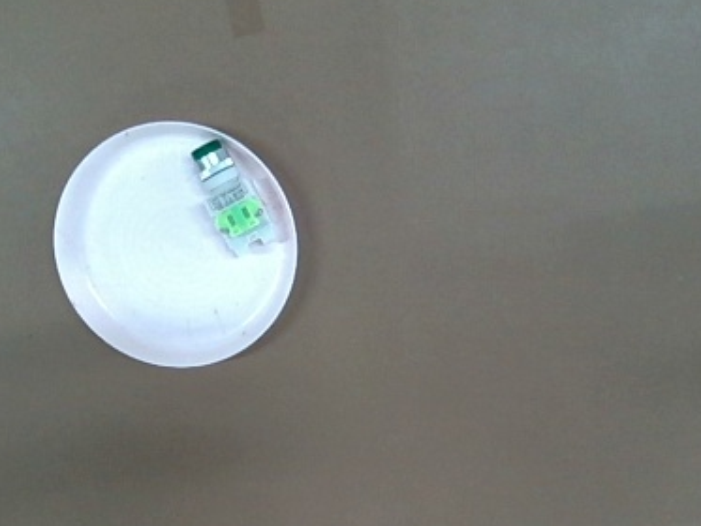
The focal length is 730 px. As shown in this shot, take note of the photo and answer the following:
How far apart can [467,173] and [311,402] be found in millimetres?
214

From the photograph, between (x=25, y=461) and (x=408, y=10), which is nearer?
(x=408, y=10)

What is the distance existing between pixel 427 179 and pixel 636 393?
0.237 meters

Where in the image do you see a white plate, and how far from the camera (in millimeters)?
(151, 290), 565 millimeters

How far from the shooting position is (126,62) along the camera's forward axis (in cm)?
54.4

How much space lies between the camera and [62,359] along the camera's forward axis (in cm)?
57.2

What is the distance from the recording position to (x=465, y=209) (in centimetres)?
56.1

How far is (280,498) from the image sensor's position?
0.589 m

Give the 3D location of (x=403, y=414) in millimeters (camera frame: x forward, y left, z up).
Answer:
(581, -42, -122)

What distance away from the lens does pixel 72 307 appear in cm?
56.7

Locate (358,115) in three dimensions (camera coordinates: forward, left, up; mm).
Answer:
(552, -5, 107)

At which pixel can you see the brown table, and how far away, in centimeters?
(602, 168), 55.9 centimeters

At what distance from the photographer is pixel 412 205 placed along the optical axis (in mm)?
560

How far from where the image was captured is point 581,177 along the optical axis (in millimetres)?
559

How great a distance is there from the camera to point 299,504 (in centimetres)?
59.0

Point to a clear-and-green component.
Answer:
(228, 201)

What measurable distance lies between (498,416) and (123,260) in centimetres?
32.2

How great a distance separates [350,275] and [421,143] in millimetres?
111
